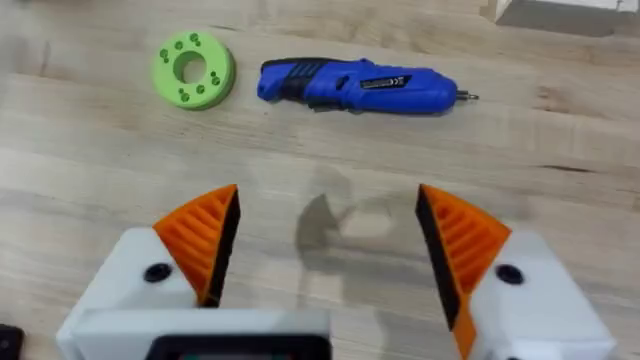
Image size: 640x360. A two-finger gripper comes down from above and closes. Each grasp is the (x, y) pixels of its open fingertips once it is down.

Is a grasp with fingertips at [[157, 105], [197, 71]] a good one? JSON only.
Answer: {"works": true}

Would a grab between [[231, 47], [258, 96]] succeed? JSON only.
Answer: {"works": false, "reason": "finger_hits_object"}

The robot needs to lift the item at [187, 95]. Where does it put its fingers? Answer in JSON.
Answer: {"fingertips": [[197, 72], [227, 37]]}

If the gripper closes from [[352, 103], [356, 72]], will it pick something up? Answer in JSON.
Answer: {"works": false, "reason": "too_narrow"}

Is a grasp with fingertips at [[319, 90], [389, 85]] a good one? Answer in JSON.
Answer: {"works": false, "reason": "too_narrow"}

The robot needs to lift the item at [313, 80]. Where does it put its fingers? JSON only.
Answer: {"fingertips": [[352, 122], [357, 54]]}

